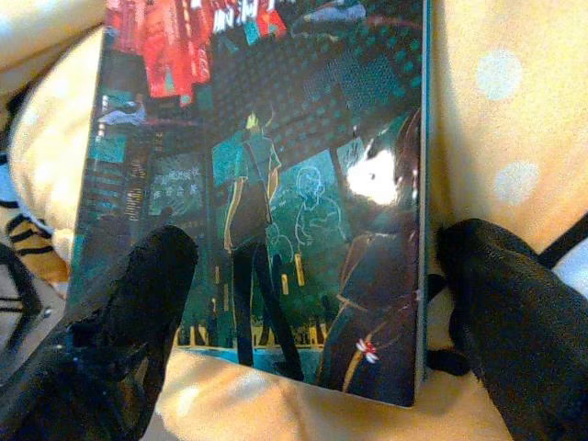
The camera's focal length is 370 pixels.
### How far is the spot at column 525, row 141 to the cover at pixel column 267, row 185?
6.9 centimeters

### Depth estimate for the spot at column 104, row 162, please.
16.3 centimeters

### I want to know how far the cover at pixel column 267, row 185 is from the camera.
11.3 centimeters

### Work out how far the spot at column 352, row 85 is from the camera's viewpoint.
9.9 centimeters

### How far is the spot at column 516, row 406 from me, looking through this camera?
7.1 centimeters

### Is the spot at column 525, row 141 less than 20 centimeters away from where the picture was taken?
Yes

